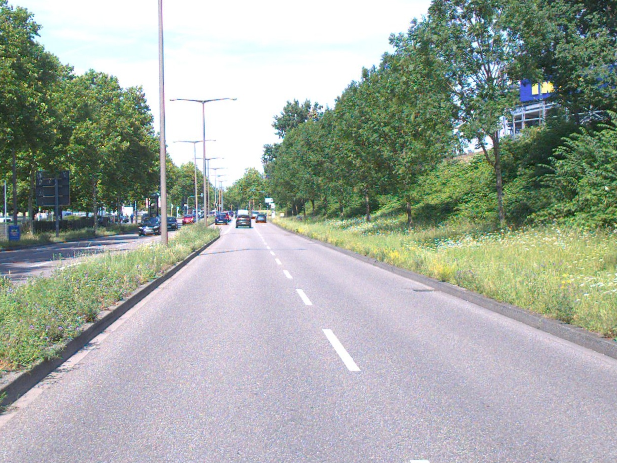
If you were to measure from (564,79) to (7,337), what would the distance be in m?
25.6

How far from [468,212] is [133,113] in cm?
4745

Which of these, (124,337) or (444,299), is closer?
(124,337)

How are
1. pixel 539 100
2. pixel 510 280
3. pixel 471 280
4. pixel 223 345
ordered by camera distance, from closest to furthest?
1. pixel 223 345
2. pixel 510 280
3. pixel 471 280
4. pixel 539 100

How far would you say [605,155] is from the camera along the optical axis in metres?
28.7

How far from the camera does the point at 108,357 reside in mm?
8582

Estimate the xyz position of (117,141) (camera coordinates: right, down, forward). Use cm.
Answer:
(-1795, -801, 7454)

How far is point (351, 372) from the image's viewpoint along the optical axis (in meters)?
7.90

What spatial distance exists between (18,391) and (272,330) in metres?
4.60

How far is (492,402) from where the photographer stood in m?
6.75

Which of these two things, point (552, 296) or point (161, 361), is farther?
point (552, 296)

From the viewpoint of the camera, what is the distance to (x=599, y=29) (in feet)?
96.1

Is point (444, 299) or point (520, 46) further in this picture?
point (520, 46)

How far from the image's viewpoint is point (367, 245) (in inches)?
1218

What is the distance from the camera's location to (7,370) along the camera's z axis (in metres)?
6.89

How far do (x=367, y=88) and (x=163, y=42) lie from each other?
13.8 m

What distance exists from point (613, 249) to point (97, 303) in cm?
1267

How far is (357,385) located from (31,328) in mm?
3329

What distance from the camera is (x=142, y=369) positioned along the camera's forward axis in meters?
7.92

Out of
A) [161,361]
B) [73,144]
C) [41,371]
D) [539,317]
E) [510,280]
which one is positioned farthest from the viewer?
[73,144]

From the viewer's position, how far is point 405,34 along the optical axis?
2804cm

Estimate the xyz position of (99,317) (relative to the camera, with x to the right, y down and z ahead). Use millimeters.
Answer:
(-2747, 1072, 10433)

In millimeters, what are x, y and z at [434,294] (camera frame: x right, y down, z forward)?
(2488, 1182, 16048)
